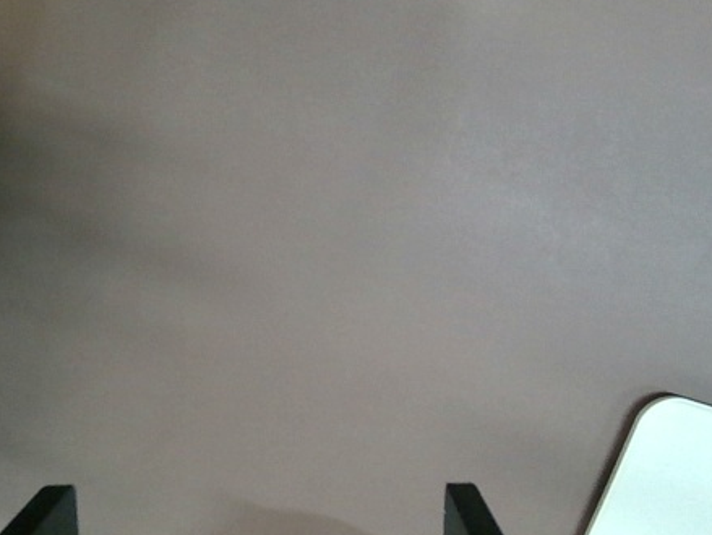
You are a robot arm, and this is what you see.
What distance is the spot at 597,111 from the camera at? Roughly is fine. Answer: It's roughly 20 inches from the lens.
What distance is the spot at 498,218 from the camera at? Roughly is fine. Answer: It's roughly 20 inches from the lens.
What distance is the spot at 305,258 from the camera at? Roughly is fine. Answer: It's roughly 21 inches from the lens.
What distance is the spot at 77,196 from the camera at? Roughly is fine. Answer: It's roughly 20 inches from the lens.
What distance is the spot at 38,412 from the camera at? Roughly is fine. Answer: It's roughly 22 inches from the lens.
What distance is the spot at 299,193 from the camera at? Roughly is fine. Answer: It's roughly 20 inches from the lens.
